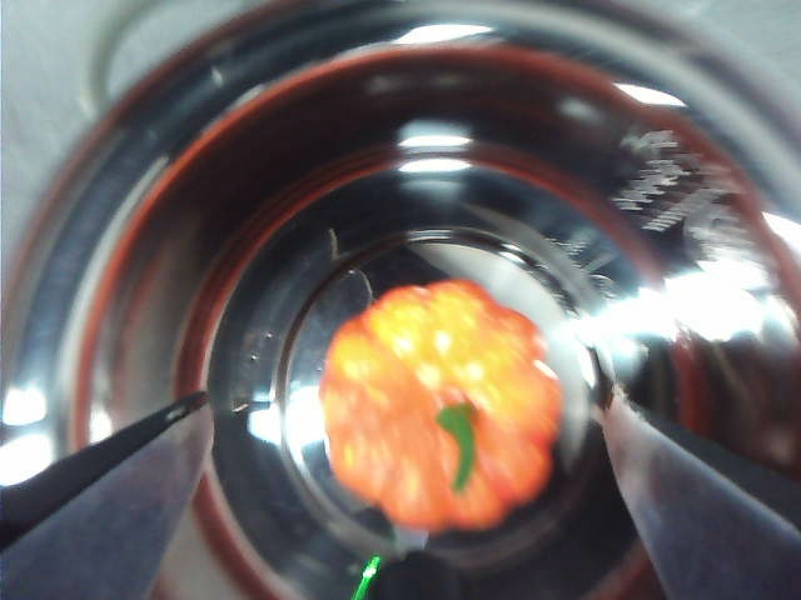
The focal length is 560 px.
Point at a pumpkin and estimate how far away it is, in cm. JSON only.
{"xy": [438, 400], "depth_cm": 15.9}
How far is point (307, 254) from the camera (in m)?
0.237
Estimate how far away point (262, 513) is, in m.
0.212
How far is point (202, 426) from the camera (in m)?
0.121
